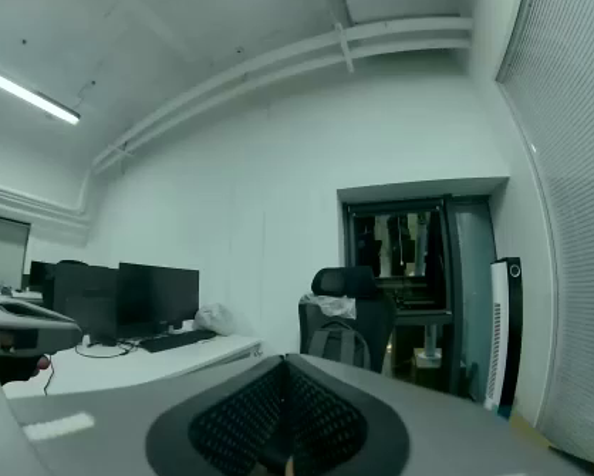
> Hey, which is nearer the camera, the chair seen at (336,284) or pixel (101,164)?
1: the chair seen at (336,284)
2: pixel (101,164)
1
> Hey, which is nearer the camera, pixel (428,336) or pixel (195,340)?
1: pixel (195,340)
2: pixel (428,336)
1
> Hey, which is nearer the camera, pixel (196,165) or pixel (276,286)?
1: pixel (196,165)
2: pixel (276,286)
2
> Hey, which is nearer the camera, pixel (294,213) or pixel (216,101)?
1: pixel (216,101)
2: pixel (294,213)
2
